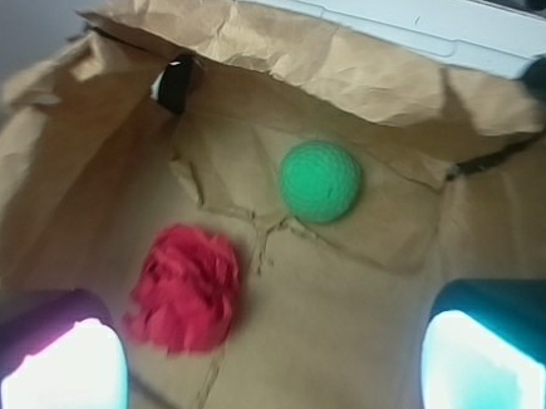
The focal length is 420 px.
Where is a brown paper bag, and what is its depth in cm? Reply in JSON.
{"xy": [290, 68], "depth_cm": 12.0}
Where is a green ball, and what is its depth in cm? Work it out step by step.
Location: (320, 180)
Edge pixels: (320, 141), (320, 223)
Size in the image = 223 - 141 = 82 px
Physical size ~ 3.9 cm
Distance from the camera = focal length * physical size / size in the image = 420 * 3.9 / 82 = 20.0 cm
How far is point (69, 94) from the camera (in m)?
0.133
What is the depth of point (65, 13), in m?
0.190
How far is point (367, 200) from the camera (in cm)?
21.5
